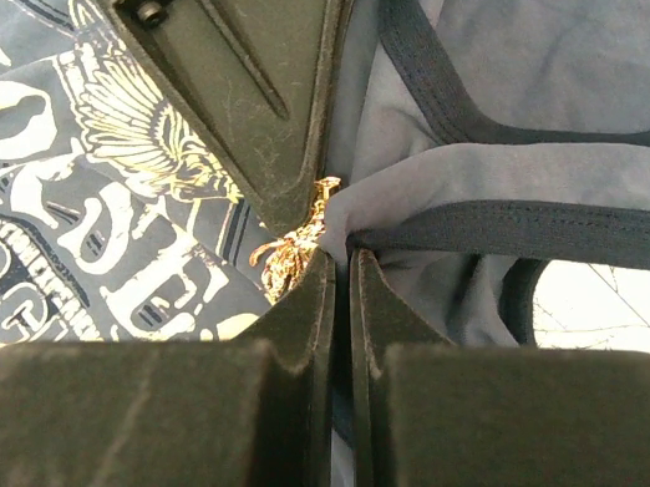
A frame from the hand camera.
the small gold filigree brooch seen at (283, 258) L-R distance from jaws: Left 0.7 in.
distance from camera to the small gold filigree brooch seen at (283, 258): 6.0 in.
